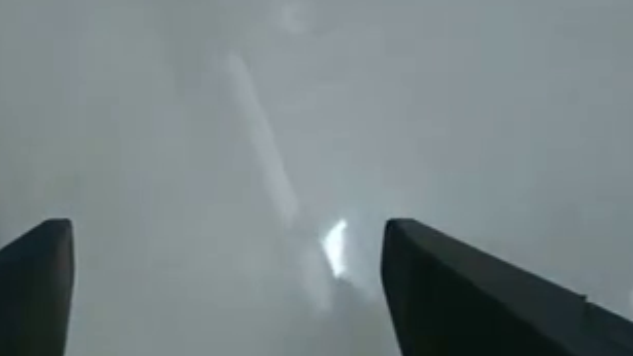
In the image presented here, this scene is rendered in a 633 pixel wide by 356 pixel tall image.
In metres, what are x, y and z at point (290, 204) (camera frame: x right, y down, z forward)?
(-0.010, 0.010, 0.250)

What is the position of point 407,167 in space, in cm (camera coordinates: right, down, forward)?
(3.1, -0.4, 24.4)

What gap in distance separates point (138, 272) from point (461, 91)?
137 millimetres

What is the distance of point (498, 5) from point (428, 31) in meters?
0.025

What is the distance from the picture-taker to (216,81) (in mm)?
263

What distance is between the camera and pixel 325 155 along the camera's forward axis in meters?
0.250

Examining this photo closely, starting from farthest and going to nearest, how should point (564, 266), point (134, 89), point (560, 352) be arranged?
point (134, 89), point (564, 266), point (560, 352)

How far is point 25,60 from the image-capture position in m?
0.281

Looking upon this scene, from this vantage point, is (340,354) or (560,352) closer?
(560,352)

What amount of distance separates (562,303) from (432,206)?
0.517ft

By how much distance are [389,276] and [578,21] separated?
6.45 inches

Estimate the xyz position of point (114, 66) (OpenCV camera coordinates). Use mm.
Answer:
(-86, -47, 272)

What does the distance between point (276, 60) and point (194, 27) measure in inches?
1.53

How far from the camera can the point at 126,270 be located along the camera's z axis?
258mm

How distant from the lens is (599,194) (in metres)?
0.233

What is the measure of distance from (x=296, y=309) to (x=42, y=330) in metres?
0.167

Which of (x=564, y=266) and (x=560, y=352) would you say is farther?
(x=564, y=266)

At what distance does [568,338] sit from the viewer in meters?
0.075

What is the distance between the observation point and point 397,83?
0.250m

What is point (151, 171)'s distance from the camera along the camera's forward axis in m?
0.262

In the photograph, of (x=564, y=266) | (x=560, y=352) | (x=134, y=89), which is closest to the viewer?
(x=560, y=352)

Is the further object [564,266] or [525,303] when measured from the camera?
[564,266]

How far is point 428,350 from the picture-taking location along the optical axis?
0.100 meters
